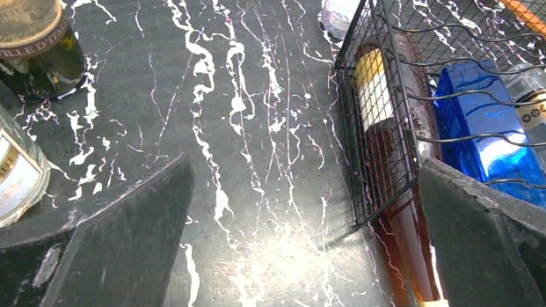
the dark bottle near 2,1 forward separation from the fingertips along the gripper's pointing direction: 15 cm
the dark bottle near 2,1 lateral side relative to the gripper: left
the blue bottle near 488,158 fingertip range: 28 cm
